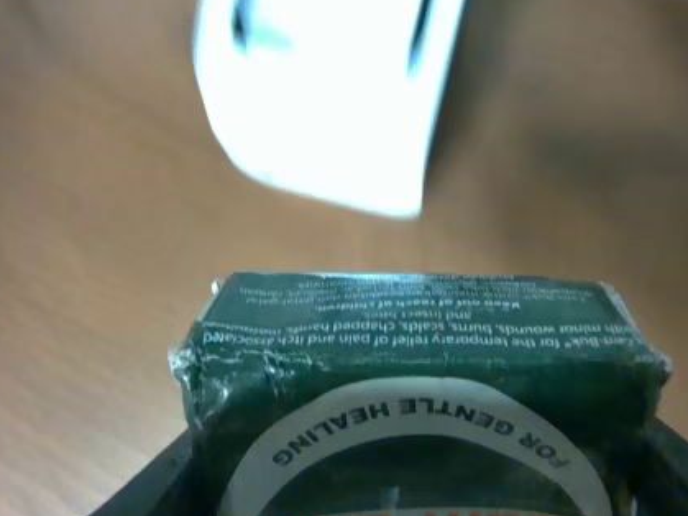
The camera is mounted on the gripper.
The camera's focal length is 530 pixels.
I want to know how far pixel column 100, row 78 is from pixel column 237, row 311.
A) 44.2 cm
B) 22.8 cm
B)
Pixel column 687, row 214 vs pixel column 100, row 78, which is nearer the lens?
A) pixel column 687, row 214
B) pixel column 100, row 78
A)
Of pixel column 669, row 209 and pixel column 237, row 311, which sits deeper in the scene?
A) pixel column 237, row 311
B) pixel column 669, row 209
B)
